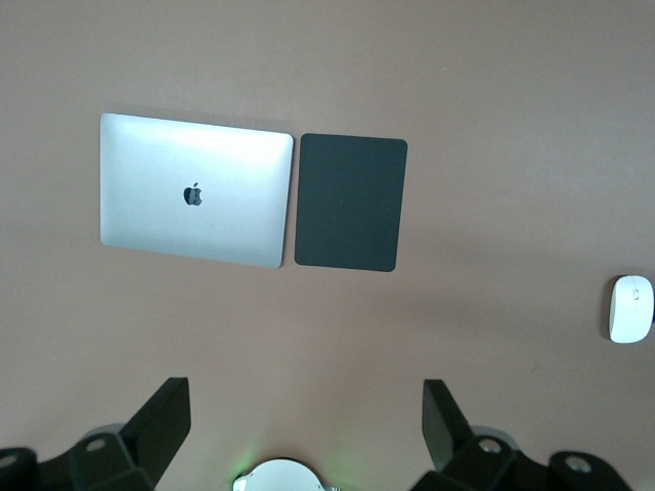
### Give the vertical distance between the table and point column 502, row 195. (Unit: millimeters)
0

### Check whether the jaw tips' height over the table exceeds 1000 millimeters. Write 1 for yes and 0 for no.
0

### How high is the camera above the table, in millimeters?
630

